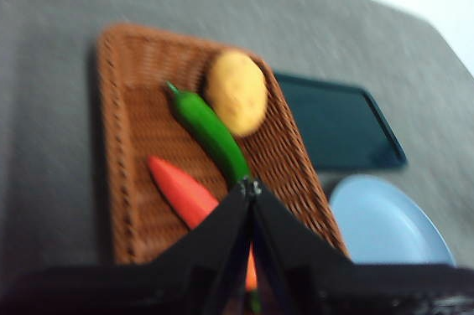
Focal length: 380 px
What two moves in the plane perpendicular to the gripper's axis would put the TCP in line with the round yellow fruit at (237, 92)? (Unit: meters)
The alignment correction needed for the round yellow fruit at (237, 92) in the tool frame is 0.015 m to the left and 0.042 m down.
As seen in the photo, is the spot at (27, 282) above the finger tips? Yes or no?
No.
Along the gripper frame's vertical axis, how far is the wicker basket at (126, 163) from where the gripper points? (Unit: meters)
In the gripper's own frame, the vertical correction needed to align with the wicker basket at (126, 163) is 0.059 m down.
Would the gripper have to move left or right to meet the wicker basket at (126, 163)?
Relative to the end effector, the wicker basket at (126, 163) falls on the left.
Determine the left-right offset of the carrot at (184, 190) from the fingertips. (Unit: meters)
Centering the tool tip on the carrot at (184, 190) calls for a sideways translation of 0.056 m to the left.
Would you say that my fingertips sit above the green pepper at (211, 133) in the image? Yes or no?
No.
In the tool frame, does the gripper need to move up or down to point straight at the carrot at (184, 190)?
In the gripper's frame, the vertical direction toward the carrot at (184, 190) is down.
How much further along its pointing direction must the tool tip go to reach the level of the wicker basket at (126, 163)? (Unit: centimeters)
Along where the gripper points, the separation between its tips and the wicker basket at (126, 163) is 14.1 cm.
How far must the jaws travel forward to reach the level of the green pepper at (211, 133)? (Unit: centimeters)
The approach-axis offset between the TCP and the green pepper at (211, 133) is 23.6 cm.
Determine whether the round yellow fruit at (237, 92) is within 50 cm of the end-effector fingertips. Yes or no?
Yes
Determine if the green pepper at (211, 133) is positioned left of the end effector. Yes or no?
Yes
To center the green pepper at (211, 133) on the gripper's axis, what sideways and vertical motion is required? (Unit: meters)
To center the green pepper at (211, 133) on the tool axis, the gripper moves 0.039 m to the left and 0.077 m down.
